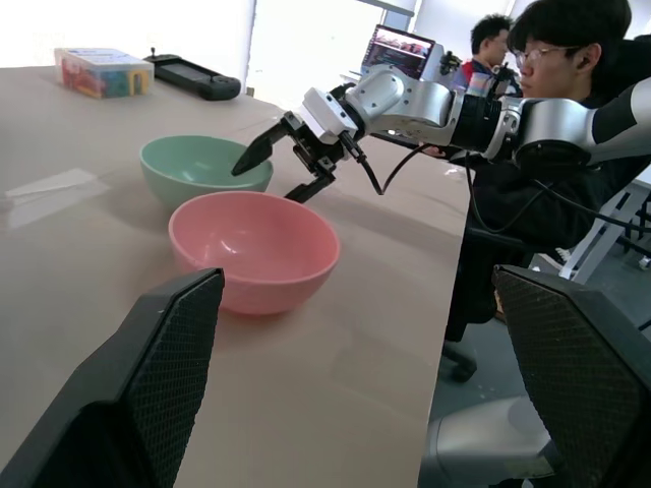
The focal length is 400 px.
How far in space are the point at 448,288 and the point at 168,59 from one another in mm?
733

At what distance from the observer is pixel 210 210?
1.124ft

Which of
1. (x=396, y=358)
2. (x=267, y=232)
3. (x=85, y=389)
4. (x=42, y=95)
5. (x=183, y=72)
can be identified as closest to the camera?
(x=85, y=389)

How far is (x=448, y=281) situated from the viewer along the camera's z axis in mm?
409

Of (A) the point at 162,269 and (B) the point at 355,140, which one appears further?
(B) the point at 355,140

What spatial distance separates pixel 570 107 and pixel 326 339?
321 mm

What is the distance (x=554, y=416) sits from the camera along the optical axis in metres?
0.079

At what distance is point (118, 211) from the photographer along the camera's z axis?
0.382 m

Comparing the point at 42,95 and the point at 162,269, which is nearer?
the point at 162,269

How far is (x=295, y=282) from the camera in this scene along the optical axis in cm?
26.6

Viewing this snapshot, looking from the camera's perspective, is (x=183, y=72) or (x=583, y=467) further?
(x=183, y=72)

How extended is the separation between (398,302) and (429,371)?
77 millimetres

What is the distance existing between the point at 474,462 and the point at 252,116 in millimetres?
648

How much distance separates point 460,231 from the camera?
1.704 ft

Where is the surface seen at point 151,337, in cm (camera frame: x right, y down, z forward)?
(-2.9, 1.5, 6.6)

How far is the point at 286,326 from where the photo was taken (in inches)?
11.89

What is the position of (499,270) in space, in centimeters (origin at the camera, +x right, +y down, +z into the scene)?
(4.5, 0.6, 10.3)

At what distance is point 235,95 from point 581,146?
0.636m

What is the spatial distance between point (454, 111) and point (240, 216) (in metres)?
0.239

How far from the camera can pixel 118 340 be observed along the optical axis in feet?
0.221

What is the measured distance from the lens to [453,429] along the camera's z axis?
46.8 cm

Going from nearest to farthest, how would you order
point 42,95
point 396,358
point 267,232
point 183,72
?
1. point 396,358
2. point 267,232
3. point 42,95
4. point 183,72

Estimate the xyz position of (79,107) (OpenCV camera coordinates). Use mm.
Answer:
(-361, -208, 589)
